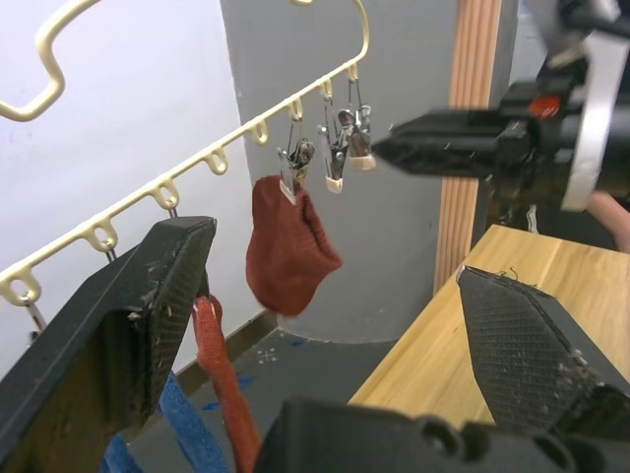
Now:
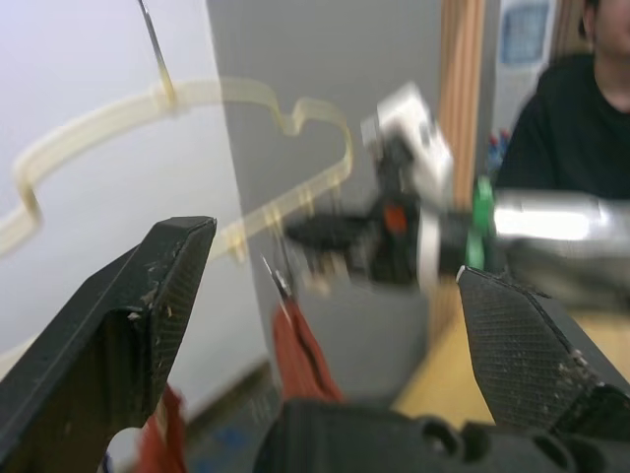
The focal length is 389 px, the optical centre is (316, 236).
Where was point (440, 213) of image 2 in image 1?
moved
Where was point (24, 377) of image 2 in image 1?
on the gripper
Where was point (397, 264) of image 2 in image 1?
moved
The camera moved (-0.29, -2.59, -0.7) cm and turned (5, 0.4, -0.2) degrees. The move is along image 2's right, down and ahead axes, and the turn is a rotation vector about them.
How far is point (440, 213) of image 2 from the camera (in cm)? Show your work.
Same point in image 1: it moved, so can't triangulate
Estimated depth ≈ 23.4 cm
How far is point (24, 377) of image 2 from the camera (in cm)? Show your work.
Same point in image 1: it moves with the camera, so can't triangulate
Estimated depth ≈ 5.6 cm
